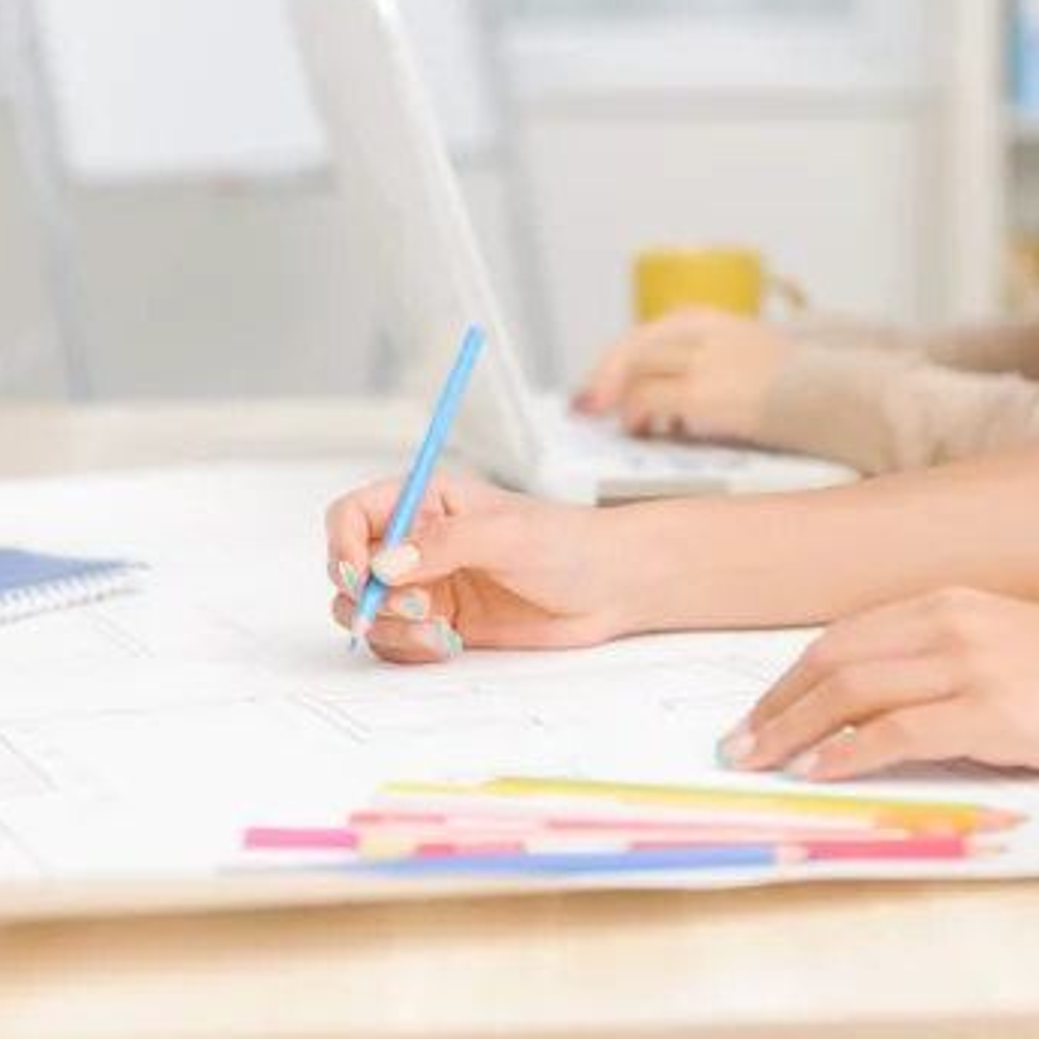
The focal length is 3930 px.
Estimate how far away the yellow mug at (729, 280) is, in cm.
212.9
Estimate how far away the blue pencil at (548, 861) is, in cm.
94.4
